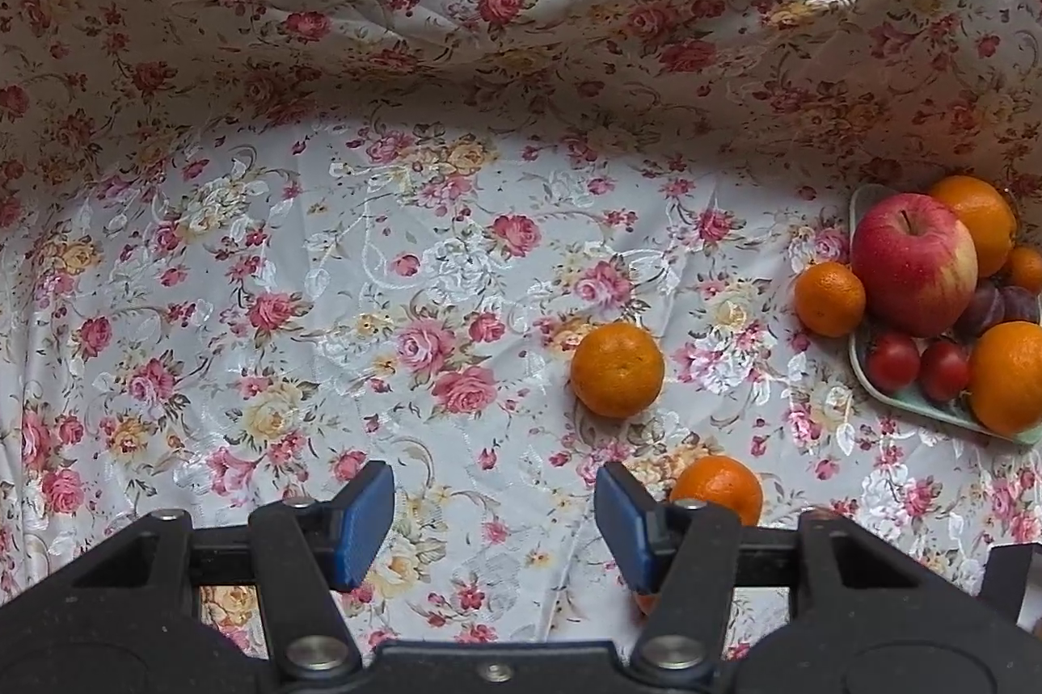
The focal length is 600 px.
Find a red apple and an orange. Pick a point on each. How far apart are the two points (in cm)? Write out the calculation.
Red apple: at (912, 250), depth ≈ 25.2 cm
Orange: at (615, 374), depth ≈ 26.1 cm
Gap across the image ≈ 17.0 cm
Depth gap = 26.1 - 25.2 = 0.9 cm
Distance = √(gap across the image² + depth gap²) = √(17.0² + 0.9²) = 17.0 cm
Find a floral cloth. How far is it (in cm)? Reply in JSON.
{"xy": [260, 149], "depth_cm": 33.5}
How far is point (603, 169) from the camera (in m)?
0.34
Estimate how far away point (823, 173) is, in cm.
34.0
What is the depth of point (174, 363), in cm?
28.7
